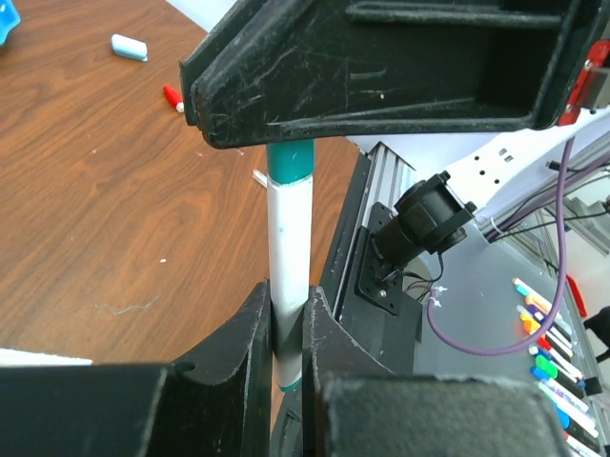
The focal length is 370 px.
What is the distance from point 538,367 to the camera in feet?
1.945

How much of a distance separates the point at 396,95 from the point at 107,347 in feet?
0.964

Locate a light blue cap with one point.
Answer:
(130, 47)

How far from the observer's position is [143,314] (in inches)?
12.42

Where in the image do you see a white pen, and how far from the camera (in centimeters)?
(288, 237), 10.5 centimeters

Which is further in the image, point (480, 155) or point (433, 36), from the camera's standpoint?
point (480, 155)

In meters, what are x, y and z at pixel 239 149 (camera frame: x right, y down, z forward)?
(-0.098, -0.112, 0.510)

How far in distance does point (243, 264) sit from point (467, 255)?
467 mm

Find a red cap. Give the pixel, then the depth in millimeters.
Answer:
(172, 95), 478 millimeters

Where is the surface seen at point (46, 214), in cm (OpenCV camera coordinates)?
(-22.8, -1.5, 31.7)

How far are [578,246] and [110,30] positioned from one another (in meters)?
1.490

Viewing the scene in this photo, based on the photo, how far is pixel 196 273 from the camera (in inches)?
14.44

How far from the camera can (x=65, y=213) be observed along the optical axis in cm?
32.6

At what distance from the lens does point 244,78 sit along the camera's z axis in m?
0.073

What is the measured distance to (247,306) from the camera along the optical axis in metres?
0.115

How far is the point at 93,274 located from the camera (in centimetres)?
31.1

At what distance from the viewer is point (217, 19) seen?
0.680 m

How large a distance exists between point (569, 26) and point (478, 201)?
368mm

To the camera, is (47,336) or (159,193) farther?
(159,193)
